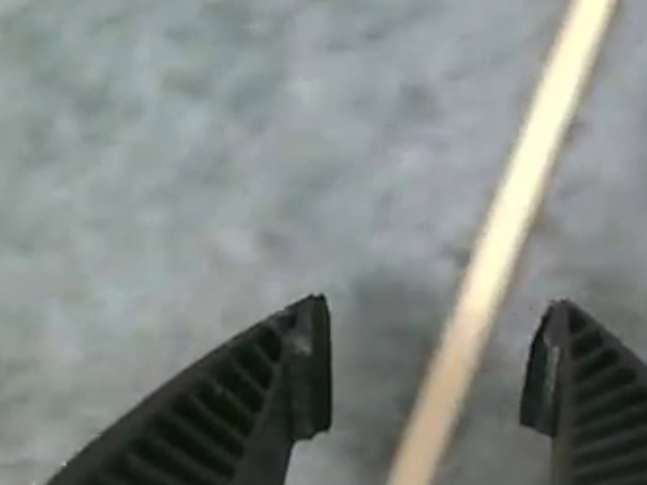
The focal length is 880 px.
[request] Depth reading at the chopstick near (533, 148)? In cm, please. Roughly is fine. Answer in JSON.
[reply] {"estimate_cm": 15}
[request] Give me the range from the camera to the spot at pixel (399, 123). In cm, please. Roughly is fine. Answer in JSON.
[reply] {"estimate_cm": 15}
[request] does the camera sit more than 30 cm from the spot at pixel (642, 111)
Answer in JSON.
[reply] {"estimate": false}
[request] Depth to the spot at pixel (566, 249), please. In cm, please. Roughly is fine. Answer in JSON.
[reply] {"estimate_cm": 16}
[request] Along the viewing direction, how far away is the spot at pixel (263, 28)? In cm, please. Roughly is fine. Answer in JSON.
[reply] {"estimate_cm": 15}
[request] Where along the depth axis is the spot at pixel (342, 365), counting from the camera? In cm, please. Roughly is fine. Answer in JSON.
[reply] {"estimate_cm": 16}
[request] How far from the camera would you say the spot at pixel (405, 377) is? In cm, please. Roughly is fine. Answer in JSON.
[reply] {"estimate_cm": 15}
